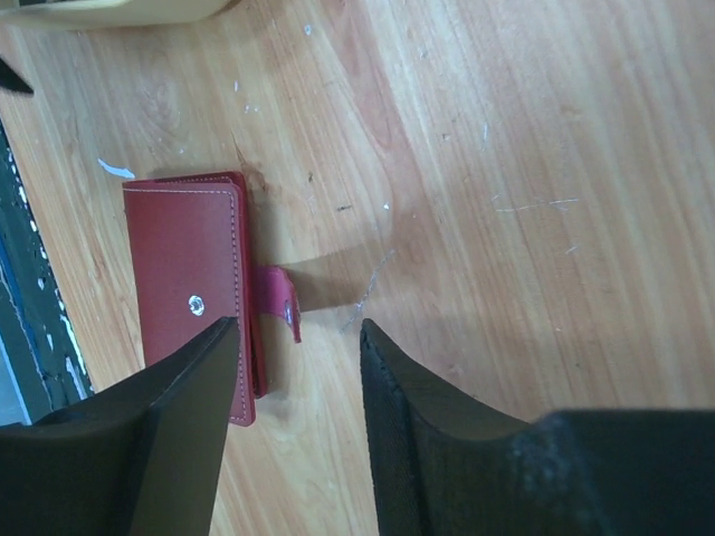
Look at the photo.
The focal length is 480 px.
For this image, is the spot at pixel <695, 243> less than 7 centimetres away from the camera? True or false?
false

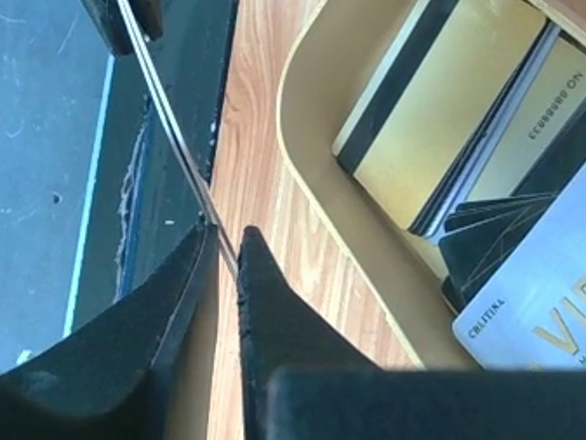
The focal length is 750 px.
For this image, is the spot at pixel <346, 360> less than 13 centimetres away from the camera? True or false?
true

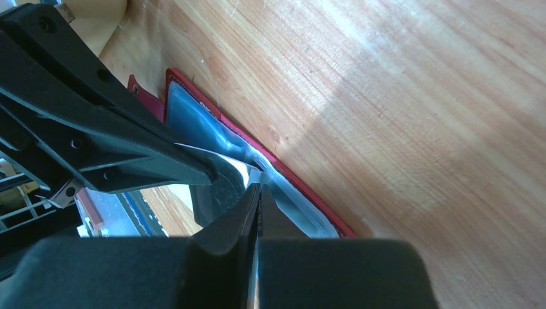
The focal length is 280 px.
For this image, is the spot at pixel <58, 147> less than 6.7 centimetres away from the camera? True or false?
false

